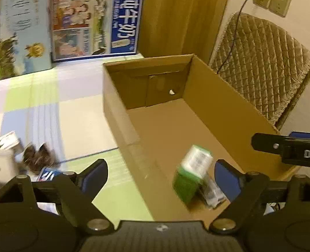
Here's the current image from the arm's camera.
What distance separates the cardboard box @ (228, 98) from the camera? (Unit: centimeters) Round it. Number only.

41

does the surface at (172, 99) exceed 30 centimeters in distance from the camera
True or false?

True

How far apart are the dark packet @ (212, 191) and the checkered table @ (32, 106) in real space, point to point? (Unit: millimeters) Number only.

436

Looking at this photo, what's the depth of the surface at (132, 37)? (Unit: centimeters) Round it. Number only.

64

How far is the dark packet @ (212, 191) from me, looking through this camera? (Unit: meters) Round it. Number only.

0.34

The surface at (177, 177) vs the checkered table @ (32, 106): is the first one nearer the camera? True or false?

True

